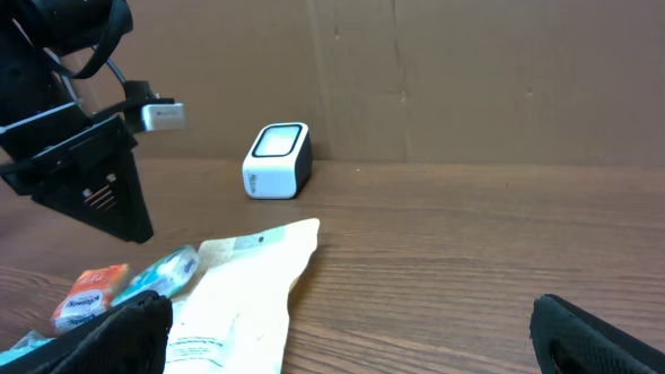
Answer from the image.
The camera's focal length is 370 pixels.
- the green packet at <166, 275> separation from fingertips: 35.0 cm
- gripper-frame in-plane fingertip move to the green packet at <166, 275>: 19.9 cm left, 17.7 cm down
